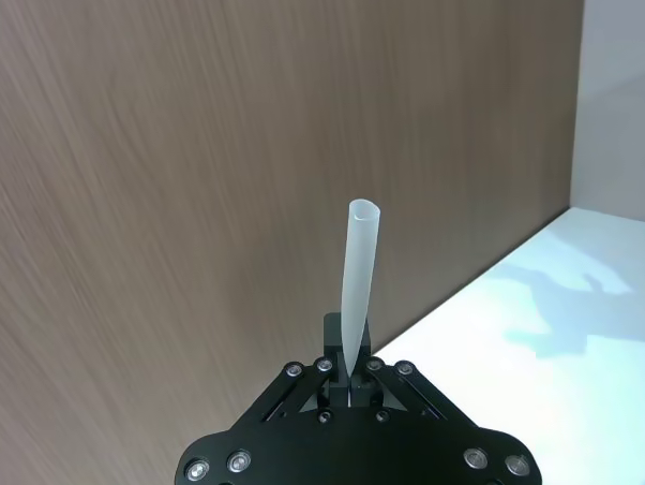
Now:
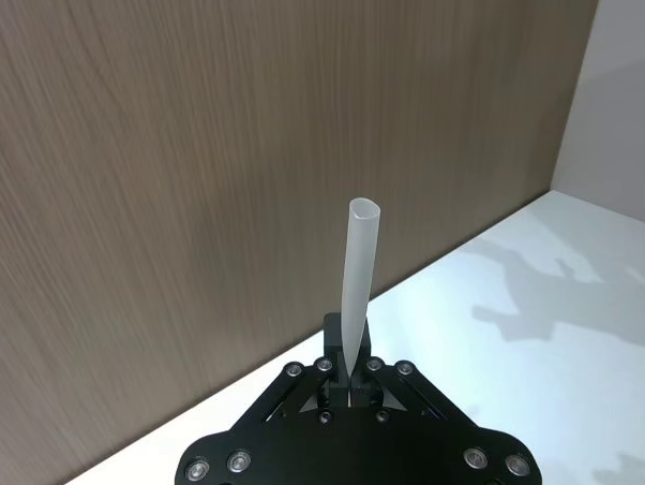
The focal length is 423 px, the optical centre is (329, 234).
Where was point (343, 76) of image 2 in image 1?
[345, 129]
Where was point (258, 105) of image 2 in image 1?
[273, 164]
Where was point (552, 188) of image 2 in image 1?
[571, 205]
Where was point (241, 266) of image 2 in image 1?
[272, 307]
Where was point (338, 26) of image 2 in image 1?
[335, 88]
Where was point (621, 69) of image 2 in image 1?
[617, 85]
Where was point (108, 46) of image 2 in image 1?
[146, 133]
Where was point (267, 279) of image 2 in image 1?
[297, 318]
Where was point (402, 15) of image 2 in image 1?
[392, 70]
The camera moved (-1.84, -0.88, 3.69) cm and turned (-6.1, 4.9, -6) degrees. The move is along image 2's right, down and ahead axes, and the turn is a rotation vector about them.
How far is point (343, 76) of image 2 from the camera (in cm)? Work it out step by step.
Same point in image 1: (345, 129)
Lens distortion: small
With the camera's turn undone = (345, 129) rotated by (6.1, -4.9, 6) degrees = (322, 80)
Shift in x = 322 - 343 = -21 px
Pixels from centre = 322 - 329 = -7 px
Depth = (focal length * move right - pixels from centre * move ahead) / shift = (423 * (-1.84) - (-7) * 3.69) / (-21) = (-778.32 - (-25.83)) / (-21) = -752.49 / (-21) = 35.8 cm
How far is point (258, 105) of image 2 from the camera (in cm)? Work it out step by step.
Same point in image 1: (273, 164)
Lens distortion: small
With the camera's turn undone = (273, 164) rotated by (6.1, -4.9, 6) degrees = (244, 108)
Shift in x = 244 - 258 = -14 px
Pixels from centre = 244 - 329 = -85 px
Depth = (focal length * move right - pixels from centre * move ahead) / shift = (423 * (-1.84) - (-85) * 3.69) / (-14) = (-778.32 - (-313.65)) / (-14) = -464.67 / (-14) = 33.2 cm
